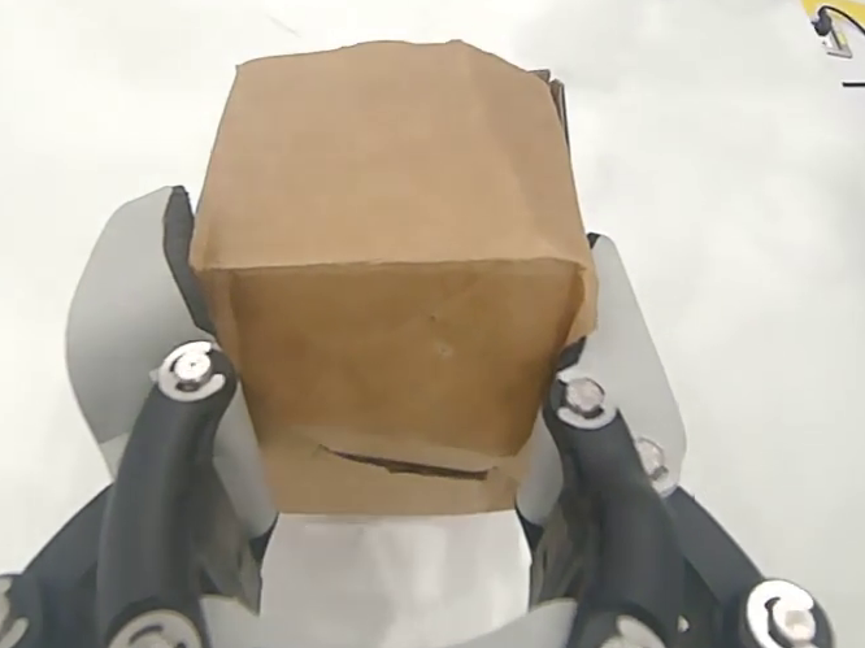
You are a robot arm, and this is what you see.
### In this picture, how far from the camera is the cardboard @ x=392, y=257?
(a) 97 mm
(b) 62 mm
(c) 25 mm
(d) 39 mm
a

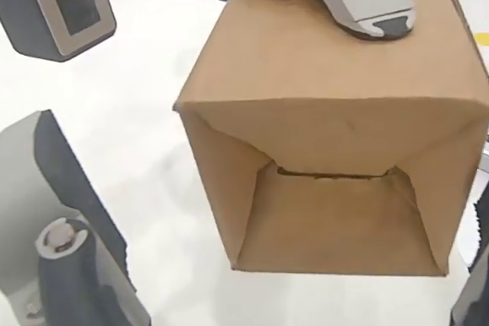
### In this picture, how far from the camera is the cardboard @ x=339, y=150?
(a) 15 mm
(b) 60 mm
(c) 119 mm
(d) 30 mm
c

